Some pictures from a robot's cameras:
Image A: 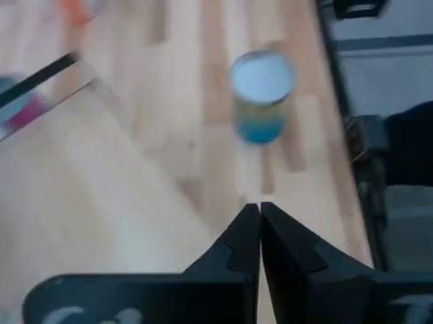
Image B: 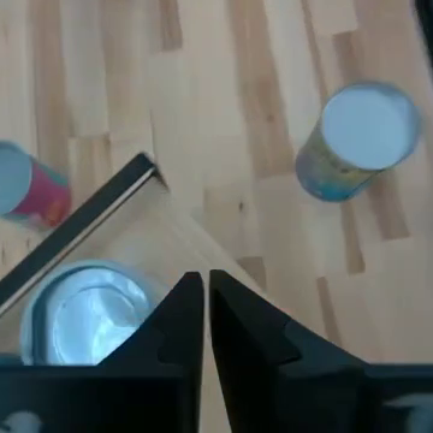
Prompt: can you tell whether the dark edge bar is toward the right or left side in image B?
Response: left

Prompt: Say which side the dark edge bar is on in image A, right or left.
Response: right

